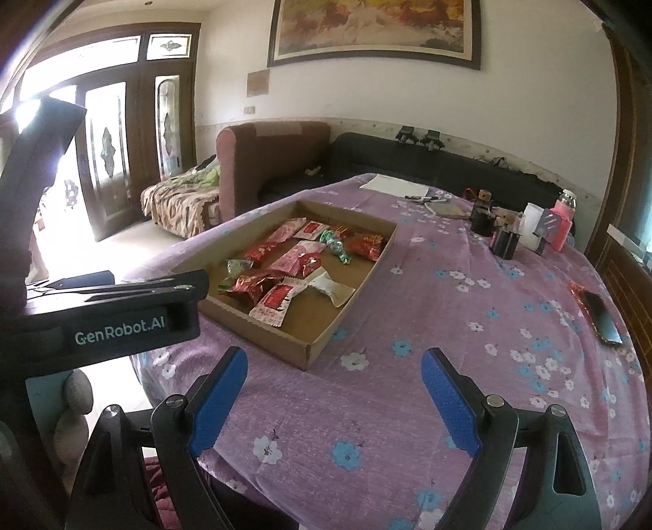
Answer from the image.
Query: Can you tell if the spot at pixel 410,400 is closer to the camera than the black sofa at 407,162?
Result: yes
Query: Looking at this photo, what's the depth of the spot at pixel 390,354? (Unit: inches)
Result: 9.4 inches
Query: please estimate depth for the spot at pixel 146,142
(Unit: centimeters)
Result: 202.1 centimeters
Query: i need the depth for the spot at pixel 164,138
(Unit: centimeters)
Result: 222.6 centimeters
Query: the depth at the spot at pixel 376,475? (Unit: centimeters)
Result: 13.7 centimeters
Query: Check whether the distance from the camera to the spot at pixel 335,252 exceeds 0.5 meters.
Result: no
